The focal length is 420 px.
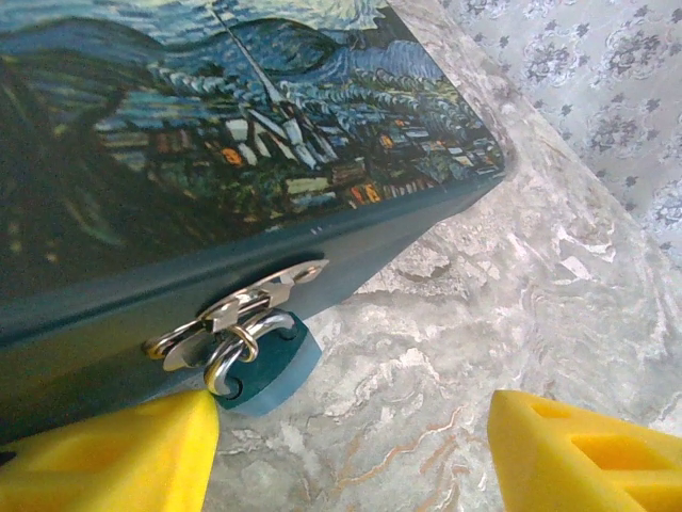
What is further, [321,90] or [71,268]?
[321,90]

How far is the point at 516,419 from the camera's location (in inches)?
3.09

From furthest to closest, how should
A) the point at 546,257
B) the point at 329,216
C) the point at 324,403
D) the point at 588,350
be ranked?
the point at 546,257 > the point at 588,350 > the point at 324,403 > the point at 329,216

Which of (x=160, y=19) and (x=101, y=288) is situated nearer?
(x=101, y=288)

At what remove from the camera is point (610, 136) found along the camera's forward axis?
0.498 meters

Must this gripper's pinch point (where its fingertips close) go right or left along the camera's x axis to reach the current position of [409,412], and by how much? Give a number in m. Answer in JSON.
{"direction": "right", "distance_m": 0.021}

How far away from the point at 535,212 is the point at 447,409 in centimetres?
20.6

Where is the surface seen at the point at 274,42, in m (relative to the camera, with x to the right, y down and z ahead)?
(-0.013, -0.040, 0.078)

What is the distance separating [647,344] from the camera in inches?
11.69

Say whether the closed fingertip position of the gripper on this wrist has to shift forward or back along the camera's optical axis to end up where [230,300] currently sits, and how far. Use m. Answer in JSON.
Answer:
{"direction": "back", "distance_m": 0.030}

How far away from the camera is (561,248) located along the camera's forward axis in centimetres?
30.0

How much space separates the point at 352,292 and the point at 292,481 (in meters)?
0.061

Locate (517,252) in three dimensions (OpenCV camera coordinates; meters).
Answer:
(0.106, -0.003, 0.259)

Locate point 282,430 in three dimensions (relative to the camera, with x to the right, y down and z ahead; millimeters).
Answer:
(-18, 49, 118)

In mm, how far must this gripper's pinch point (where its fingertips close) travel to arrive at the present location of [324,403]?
39

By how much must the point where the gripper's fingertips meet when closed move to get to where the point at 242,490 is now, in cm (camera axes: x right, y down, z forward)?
(-2.7, 2.4, 1.1)

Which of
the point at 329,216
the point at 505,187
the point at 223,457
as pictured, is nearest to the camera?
the point at 329,216

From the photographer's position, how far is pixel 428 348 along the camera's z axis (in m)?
0.169

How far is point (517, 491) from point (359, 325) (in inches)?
3.26

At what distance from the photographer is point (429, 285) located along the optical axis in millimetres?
191

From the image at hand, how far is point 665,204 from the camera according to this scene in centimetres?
49.0

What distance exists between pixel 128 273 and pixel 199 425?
0.171ft

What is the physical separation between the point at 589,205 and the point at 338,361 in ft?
1.173

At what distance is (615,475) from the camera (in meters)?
0.058

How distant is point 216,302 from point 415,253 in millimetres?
146

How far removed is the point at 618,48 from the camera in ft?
1.525

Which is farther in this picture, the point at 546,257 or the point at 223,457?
the point at 546,257
